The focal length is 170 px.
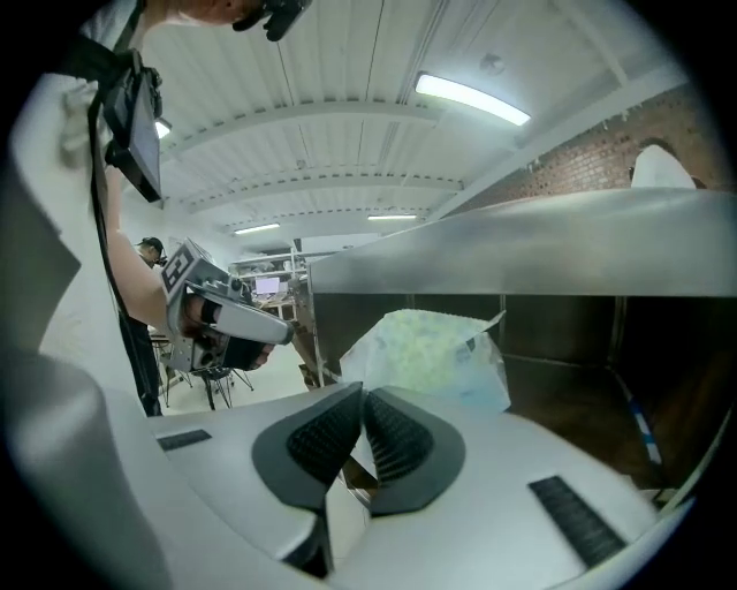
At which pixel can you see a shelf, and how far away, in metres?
[519, 248], 0.118 metres

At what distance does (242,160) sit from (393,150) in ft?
6.90

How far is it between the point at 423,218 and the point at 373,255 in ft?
13.78

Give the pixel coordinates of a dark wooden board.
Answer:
[576, 403]

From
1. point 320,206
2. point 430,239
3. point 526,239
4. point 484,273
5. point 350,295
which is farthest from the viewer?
point 320,206

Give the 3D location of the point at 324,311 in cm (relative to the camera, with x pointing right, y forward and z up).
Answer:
(-11.0, 41.3, -4.5)

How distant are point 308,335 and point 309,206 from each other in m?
3.65

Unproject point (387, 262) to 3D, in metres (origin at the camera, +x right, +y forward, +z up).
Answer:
(0.025, 0.236, 0.043)

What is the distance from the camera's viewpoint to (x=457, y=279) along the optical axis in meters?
0.17

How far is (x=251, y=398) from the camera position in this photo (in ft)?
3.92

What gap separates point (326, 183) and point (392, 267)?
3067mm

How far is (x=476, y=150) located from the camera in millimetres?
1822

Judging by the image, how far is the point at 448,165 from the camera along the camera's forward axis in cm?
228.8

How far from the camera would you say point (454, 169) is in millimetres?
2398

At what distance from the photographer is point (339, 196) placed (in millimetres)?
3121

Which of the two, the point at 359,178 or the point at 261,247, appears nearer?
the point at 359,178

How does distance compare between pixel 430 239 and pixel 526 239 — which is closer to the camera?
pixel 526 239

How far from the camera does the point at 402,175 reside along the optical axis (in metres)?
2.66

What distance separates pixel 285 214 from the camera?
11.526 feet
